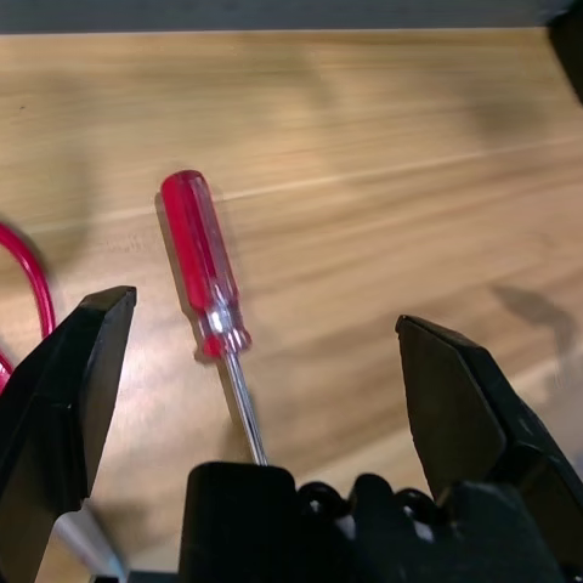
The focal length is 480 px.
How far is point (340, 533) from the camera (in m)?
0.057
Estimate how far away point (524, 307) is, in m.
0.261
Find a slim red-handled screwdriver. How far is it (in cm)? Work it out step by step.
Pixel: (211, 290)
Edges: (199, 324), (239, 313)
Apparent size = √((239 - 199)² + (324 - 313)²) = 41 px
True size ≈ 1.8 cm
Depth = focal length × true size / apparent size = 480 × 1.8 / 41 = 21.1 cm
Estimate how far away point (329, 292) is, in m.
0.235
